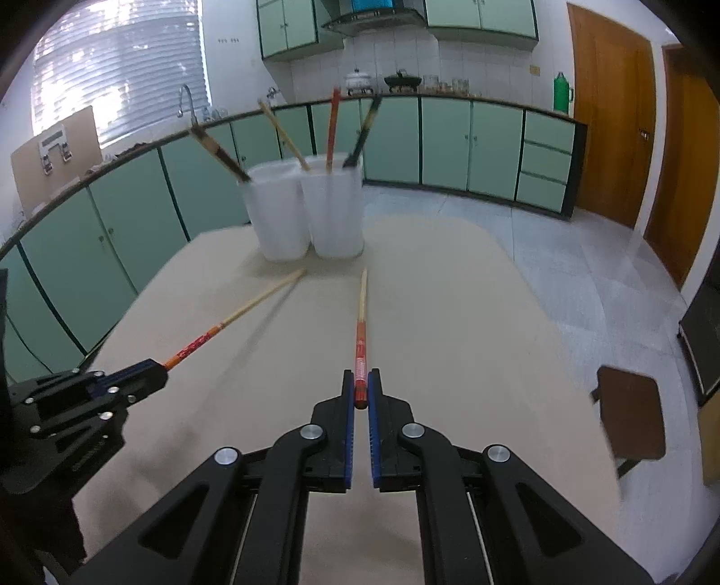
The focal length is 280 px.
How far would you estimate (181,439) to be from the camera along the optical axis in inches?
7.11

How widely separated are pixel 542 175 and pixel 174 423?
7.171ft

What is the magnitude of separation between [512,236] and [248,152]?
5.701 ft

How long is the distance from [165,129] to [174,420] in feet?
6.986

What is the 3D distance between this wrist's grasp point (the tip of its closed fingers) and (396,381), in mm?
97

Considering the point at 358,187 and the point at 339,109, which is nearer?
the point at 358,187

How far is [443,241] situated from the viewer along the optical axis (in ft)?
1.248

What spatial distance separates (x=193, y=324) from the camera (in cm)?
29.0

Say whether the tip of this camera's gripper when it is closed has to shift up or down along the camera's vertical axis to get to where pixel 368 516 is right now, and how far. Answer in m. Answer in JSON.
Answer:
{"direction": "down", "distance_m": 0.098}

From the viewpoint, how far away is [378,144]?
6.270ft

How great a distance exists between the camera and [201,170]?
4.152ft

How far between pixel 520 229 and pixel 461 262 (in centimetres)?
149.5

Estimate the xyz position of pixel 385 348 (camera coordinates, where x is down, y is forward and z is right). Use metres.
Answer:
(0.038, 0.246, 0.023)

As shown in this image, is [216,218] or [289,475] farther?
[216,218]

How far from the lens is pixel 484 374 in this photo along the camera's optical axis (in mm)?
214

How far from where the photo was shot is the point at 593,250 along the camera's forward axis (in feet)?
4.244

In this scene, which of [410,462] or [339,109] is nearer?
[410,462]

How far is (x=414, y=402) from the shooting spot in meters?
0.203

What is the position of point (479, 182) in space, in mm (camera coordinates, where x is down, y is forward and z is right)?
(-916, 1758, 874)

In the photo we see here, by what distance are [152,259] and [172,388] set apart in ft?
4.502

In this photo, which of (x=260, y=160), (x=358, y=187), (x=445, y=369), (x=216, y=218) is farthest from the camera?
(x=260, y=160)

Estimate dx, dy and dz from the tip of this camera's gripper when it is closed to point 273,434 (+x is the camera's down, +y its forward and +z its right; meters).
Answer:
(0.062, 0.059, -0.067)

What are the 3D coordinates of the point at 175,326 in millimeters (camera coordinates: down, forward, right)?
(25, 291, -232)

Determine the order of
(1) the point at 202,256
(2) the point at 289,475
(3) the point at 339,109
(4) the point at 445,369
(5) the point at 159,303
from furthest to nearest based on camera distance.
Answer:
(3) the point at 339,109 → (1) the point at 202,256 → (5) the point at 159,303 → (4) the point at 445,369 → (2) the point at 289,475

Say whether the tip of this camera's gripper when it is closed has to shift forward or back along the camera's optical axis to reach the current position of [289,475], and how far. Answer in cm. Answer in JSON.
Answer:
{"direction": "back", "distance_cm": 7.3}

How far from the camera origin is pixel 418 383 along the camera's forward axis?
215mm

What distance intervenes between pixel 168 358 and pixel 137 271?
1300mm
